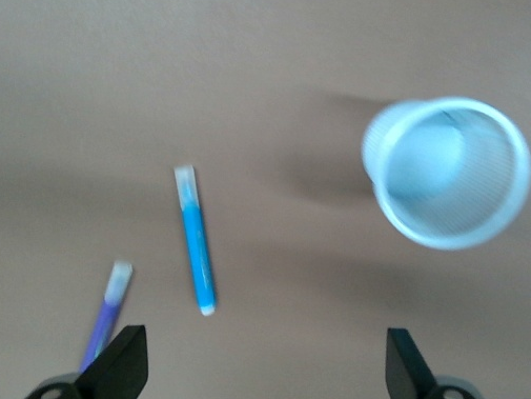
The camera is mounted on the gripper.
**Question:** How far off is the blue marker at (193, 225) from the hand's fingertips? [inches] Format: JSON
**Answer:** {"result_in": 7.9}

